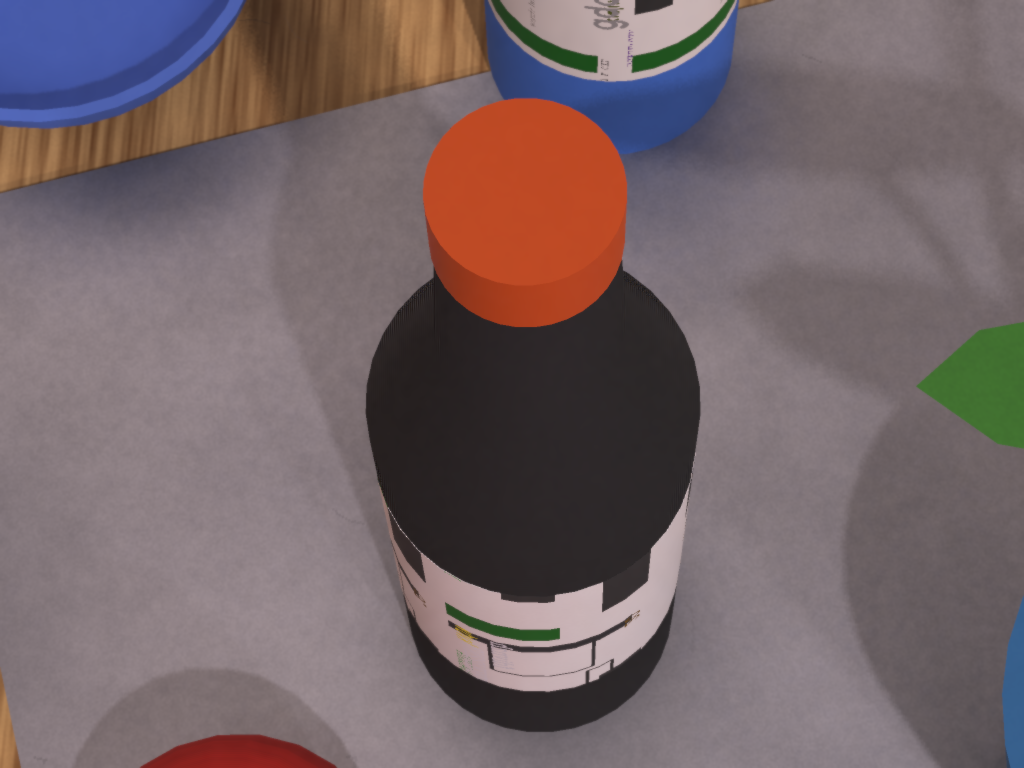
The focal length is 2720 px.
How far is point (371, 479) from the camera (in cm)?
62.7
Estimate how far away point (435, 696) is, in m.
0.610
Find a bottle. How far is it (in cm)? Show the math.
Position in the image: (533, 428)
Edges: (371, 448), (698, 381)
Apparent size = √((698 − 371)² + (448 − 381)²) = 334 px
Actual size ≈ 5.9 cm
Depth = focal length × actual size ÷ apparent size = 2720 × 5.9 ÷ 334 = 48.0 cm
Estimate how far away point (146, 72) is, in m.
0.656
